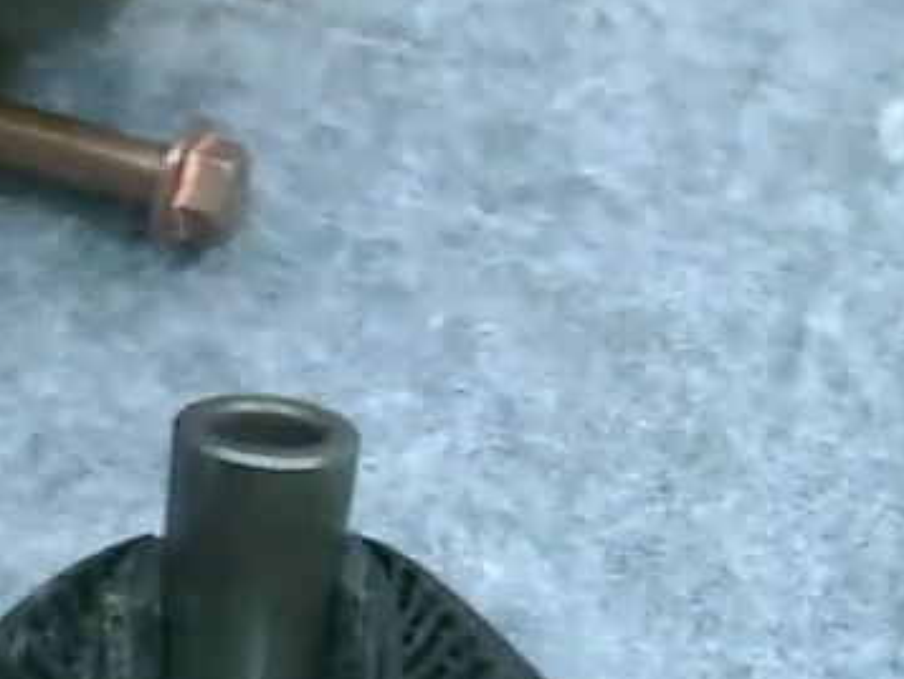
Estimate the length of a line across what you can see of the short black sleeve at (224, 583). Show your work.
Physical span ≈ 1.7 cm
Edge pixels: (162, 577), (333, 595)
Apparent span = √((333 − 162)² + (595 − 577)²) = 172 px
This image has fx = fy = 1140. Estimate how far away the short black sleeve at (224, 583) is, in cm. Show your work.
Distance = focal length × physical span / apparent span = 1140 × 1.7 / 172 = 11.3 cm
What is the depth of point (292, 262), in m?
0.176
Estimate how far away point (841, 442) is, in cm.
17.2
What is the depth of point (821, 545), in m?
0.173
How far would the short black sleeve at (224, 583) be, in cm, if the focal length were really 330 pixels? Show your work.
Distance = focal length × physical span / apparent span = 330 × 1.7 / 172 = 3.3 cm
